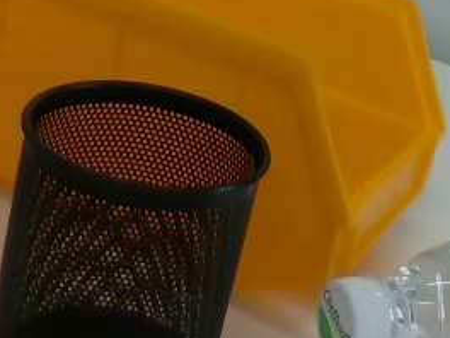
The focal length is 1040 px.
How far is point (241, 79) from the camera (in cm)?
41.8
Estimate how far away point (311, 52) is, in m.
0.543
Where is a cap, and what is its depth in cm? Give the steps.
Pixel: (355, 304)
Opposite edges: (319, 320), (392, 320)
Span in the image = 392 - 319 = 73 px
Real span ~ 2.9 cm
Depth = focal length * real span / span in the image = 1040 * 2.9 / 73 = 41.3 cm
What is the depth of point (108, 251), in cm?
31.6
